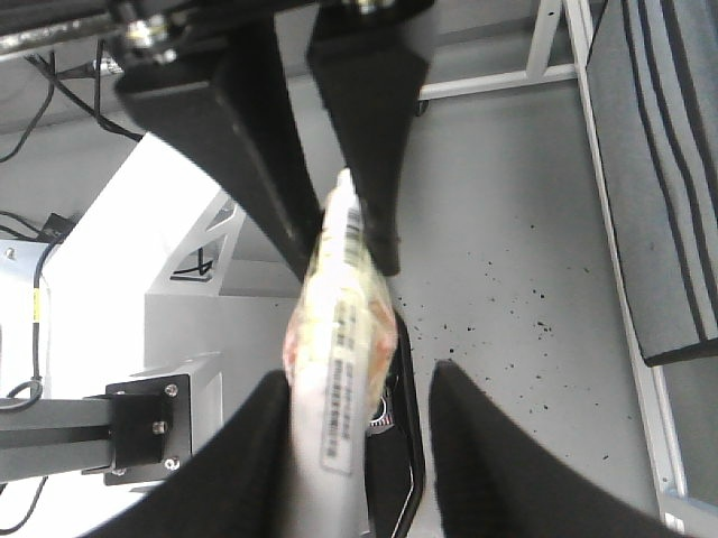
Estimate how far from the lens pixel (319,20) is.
9.0 cm
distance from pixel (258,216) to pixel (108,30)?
4.6 cm
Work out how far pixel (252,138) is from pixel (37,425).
24.5 cm
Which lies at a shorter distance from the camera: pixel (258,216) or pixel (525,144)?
Pixel (258,216)
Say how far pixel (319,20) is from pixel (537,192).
113.3 cm
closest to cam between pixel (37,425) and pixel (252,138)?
Pixel (252,138)
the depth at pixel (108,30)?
9.6 cm
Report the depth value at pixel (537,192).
115.6 cm
